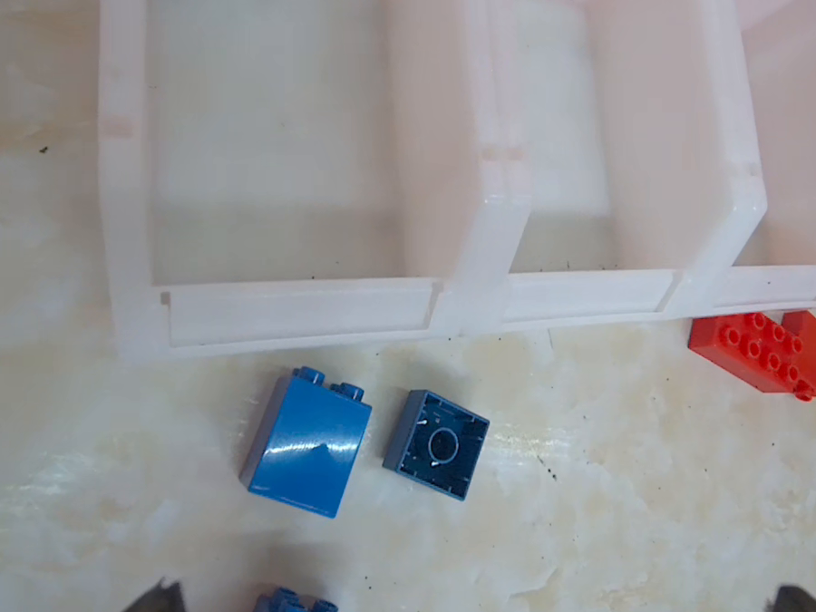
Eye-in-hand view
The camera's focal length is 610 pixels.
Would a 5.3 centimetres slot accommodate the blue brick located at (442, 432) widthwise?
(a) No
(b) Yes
(b) Yes
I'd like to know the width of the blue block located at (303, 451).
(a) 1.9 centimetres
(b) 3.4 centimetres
(b) 3.4 centimetres
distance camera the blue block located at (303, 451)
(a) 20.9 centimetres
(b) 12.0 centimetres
(a) 20.9 centimetres
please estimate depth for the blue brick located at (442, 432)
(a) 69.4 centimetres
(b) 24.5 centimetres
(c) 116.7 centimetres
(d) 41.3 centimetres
(b) 24.5 centimetres
